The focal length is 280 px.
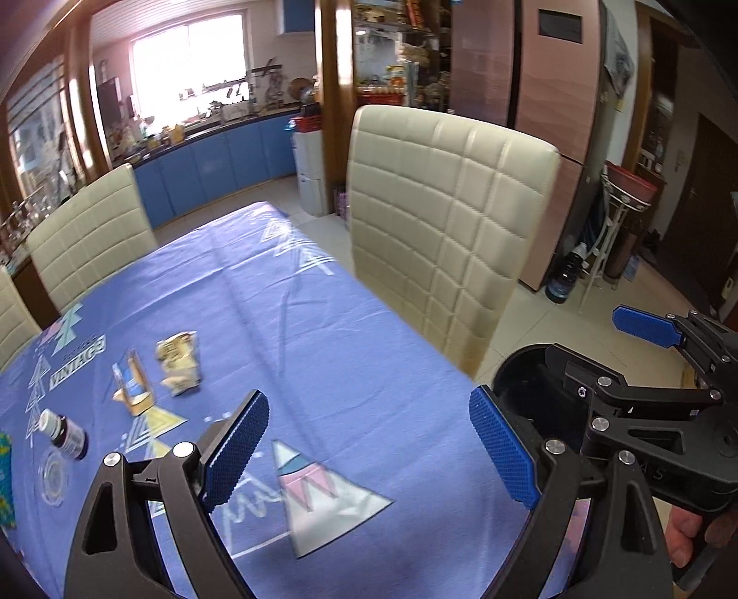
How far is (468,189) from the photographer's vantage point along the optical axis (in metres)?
0.35

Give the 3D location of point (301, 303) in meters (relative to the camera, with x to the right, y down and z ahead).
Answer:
(-0.083, -0.012, 0.341)

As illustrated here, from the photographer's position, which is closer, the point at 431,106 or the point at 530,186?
the point at 530,186

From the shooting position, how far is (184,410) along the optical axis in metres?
0.24

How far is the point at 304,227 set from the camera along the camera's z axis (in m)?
2.01

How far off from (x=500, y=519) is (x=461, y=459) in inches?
2.66

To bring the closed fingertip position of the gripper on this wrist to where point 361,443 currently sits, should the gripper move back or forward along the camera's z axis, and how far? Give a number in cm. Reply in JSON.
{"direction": "forward", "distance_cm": 9.4}

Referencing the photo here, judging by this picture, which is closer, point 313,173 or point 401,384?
point 401,384

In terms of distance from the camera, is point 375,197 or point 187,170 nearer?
point 375,197

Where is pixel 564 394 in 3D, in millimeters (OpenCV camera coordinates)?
(336, 139, 388)

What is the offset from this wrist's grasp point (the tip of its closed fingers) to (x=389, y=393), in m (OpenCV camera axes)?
(0.019, 0.040, 0.127)

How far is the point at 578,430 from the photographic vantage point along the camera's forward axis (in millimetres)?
363

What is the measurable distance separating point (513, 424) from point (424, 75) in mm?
2192

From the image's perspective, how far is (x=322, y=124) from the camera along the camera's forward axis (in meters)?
1.60

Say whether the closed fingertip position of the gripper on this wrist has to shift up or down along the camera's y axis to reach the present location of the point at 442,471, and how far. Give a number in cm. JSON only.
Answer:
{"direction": "down", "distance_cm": 9.6}

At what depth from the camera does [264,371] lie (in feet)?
0.90

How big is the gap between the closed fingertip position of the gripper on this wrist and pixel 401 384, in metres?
0.14

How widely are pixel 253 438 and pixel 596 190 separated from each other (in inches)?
78.25

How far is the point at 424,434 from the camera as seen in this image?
0.749 ft

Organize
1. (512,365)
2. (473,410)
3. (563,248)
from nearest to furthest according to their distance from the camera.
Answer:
(473,410)
(512,365)
(563,248)

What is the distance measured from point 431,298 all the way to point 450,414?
0.999 ft

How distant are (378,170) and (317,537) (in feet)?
1.77

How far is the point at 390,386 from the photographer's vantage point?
0.26m

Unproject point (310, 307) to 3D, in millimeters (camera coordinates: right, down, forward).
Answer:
(-71, -8, 337)

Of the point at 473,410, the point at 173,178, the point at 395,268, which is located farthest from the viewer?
the point at 173,178

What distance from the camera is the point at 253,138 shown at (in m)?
2.35

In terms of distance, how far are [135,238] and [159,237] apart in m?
2.26
